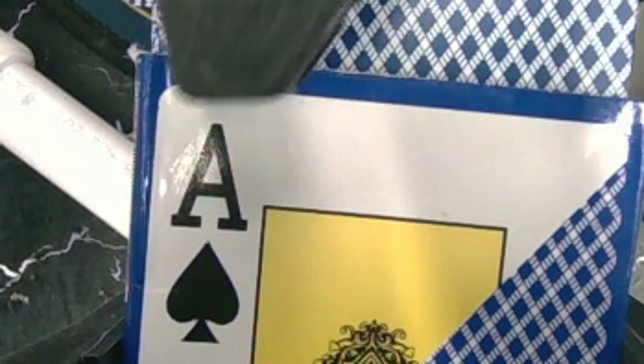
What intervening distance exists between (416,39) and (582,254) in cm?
3.5

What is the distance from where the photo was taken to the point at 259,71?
8.4 centimetres

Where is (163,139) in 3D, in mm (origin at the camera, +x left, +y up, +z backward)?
(20, 5, -102)

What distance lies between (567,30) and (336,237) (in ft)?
0.130

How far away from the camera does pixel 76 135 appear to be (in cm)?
25.3

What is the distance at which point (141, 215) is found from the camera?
0.102m

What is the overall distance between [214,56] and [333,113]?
0.075 ft

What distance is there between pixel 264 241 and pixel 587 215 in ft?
0.134

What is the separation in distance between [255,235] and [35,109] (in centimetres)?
17.4

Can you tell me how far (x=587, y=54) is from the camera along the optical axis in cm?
10.0

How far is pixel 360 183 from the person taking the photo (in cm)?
10.1

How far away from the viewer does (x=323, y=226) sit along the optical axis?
102 millimetres

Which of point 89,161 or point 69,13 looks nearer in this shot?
point 89,161

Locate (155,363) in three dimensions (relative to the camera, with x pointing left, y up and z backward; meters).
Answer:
(0.021, -0.023, -0.103)

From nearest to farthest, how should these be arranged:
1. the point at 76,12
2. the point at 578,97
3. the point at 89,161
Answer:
the point at 578,97 → the point at 89,161 → the point at 76,12

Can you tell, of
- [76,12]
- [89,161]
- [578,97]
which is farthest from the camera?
[76,12]

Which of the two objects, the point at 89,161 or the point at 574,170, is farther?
the point at 89,161

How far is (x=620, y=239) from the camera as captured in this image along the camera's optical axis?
0.099m

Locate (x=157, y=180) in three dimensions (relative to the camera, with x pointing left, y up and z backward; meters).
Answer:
(0.020, 0.000, -0.102)

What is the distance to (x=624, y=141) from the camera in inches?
3.85

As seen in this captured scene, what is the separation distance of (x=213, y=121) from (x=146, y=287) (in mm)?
22

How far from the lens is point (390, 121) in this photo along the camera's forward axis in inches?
3.96
